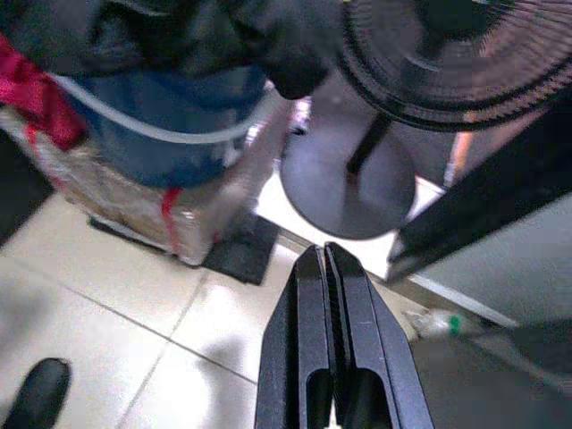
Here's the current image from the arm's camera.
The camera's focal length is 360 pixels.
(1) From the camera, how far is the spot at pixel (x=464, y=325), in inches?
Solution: 30.6
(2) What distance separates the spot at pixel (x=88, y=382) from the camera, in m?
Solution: 0.632
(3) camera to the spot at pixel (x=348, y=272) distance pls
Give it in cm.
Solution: 8.8
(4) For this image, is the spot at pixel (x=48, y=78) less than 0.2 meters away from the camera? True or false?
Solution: false
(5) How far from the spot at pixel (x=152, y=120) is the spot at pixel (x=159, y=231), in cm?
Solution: 29.8
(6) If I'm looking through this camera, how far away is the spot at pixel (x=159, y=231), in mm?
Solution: 612
